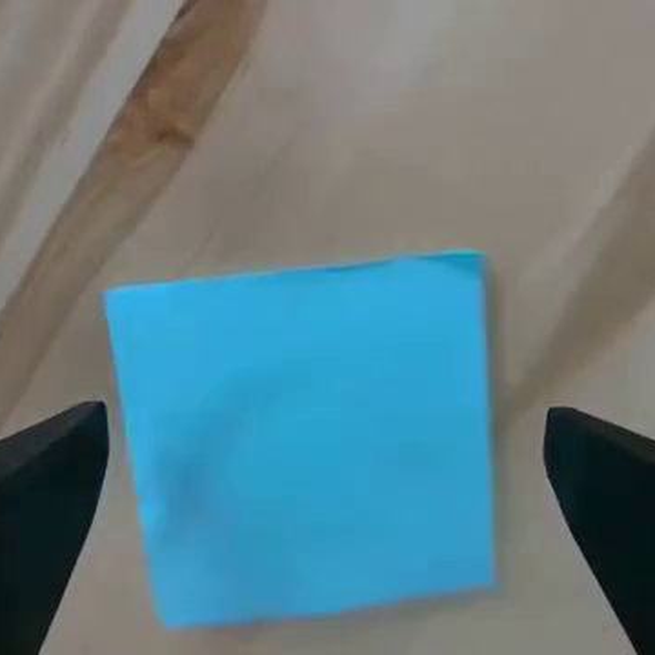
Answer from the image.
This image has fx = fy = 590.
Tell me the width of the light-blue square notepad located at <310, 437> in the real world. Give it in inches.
3.1 inches
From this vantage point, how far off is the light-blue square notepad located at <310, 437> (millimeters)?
129 millimeters
